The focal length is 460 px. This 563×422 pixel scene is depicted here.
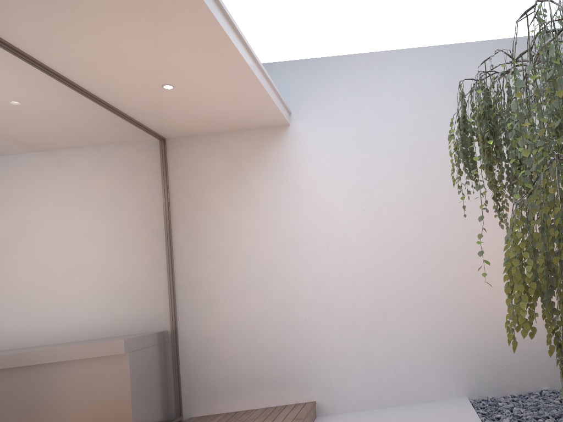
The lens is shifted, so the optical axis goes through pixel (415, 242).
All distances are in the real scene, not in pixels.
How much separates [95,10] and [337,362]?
117 inches

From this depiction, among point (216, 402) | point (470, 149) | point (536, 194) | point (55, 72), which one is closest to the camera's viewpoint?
point (536, 194)

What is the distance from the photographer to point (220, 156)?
4140 mm

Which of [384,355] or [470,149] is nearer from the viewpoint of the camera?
[470,149]

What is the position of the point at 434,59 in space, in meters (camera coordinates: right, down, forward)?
(0.18, -1.69, 4.27)

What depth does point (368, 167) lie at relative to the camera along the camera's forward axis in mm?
4169

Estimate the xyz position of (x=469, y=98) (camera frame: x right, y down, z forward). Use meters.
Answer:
(0.51, -1.32, 4.25)

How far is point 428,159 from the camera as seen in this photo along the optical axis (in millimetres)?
4193

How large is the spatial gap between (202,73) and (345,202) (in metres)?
1.54

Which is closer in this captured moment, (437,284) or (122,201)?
(122,201)

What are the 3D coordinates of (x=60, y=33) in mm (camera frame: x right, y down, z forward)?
(-1883, -1105, 2449)

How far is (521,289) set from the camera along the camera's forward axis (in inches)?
49.5

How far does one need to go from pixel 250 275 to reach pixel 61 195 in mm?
1573

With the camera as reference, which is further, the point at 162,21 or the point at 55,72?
the point at 55,72

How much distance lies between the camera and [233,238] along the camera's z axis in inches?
161

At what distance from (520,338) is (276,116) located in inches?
114

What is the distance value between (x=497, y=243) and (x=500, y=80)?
59.4 inches

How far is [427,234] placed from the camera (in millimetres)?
4134

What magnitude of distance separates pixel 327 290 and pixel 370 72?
202 cm

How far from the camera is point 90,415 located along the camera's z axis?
111 inches

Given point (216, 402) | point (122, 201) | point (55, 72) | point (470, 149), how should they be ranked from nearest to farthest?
point (470, 149) < point (55, 72) < point (122, 201) < point (216, 402)

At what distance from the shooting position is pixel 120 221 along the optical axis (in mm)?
3335

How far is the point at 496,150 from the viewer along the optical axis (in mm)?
1977
